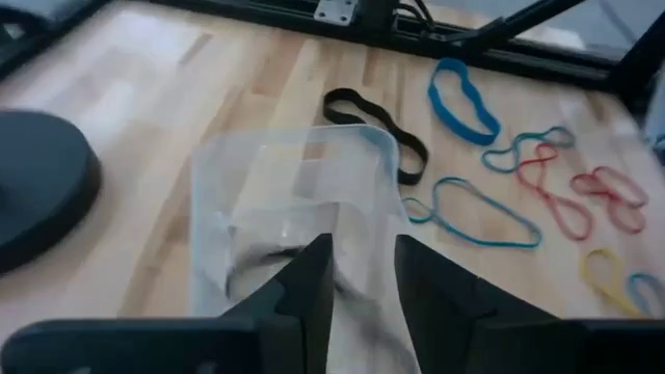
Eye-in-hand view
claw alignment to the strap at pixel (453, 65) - 0.150 m right, then 0.059 m up
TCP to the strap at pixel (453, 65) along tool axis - 0.392 m
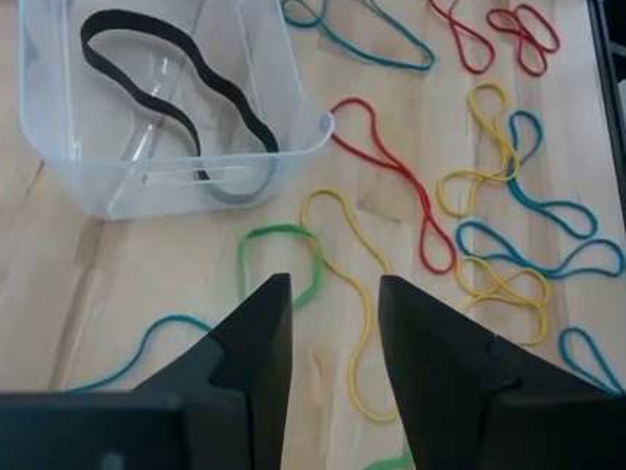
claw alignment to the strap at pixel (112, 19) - 0.128 m left, then 0.070 m up
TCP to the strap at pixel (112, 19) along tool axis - 0.224 m
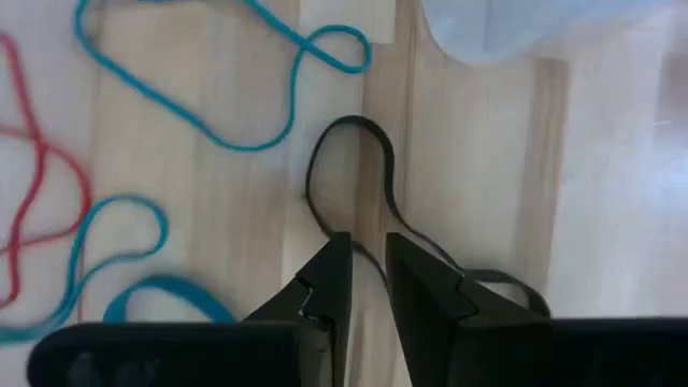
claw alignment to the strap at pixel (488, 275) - 0.061 m right, then 0.043 m down
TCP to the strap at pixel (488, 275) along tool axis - 0.049 m
